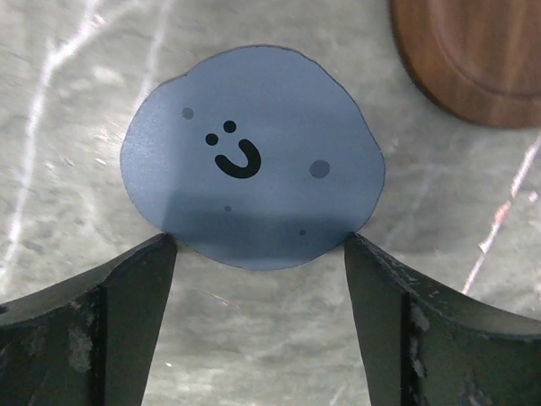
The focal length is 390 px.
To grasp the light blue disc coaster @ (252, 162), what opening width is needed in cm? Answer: 8.6 cm
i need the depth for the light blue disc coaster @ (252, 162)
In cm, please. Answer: 13.3 cm
